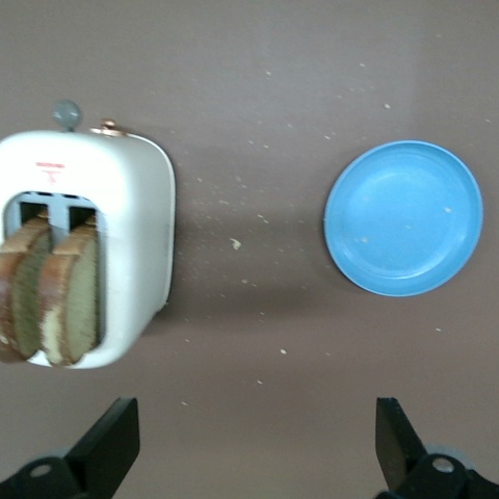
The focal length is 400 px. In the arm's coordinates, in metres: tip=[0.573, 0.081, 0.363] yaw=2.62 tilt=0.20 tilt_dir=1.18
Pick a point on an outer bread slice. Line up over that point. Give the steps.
Outer bread slice: at (69, 274)
Going straight down, the gripper lands at: (268, 222)
Error right in the image ≈ -0.147 m
Error up in the image ≈ 0.009 m, ignoring height (the point only appears below the landing spot because of the viewpoint)
Image right, in the arm's axes = (cos(yaw), sin(yaw)) = (cos(2.62), sin(2.62)) = (-0.867, 0.498)
Image up, in the arm's axes = (-sin(yaw), cos(yaw)) = (-0.498, -0.867)
Move = error right × image right + error up × image up = -0.147 × (-0.867, 0.498) + 0.009 × (-0.498, -0.867) = (0.123, -0.081) m
Goal = tip + move = (0.573, 0.081) + (0.123, -0.081) = (0.696, 0.000) m
Distance to move = √(0.123² + (-0.081)²) = 0.147 m
Lined up to begin with (within 0.02 m)? 0.147 ≥ 0.02, so no
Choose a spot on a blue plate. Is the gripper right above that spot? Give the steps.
Blue plate: at (403, 213)
Going straight down, the gripper lands at: (268, 222)
Error right in the image ≈ 0.176 m
Error up in the image ≈ 0.007 m
Image right, in the arm's axes = (cos(yaw), sin(yaw)) = (cos(2.62), sin(2.62)) = (-0.867, 0.498)
Image up, in the arm's axes = (-sin(yaw), cos(yaw)) = (-0.498, -0.867)
Move = error right × image right + error up × image up = 0.176 × (-0.867, 0.498) + 0.007 × (-0.498, -0.867) = (-0.156, 0.082) m
Goal = tip + move = (0.573, 0.081) + (-0.156, 0.082) = (0.417, 0.163) m
Distance to move = √((-0.156)² + 0.082²) = 0.176 m
Lined up (within 0.02 m)? 0.176 ≥ 0.02, so no
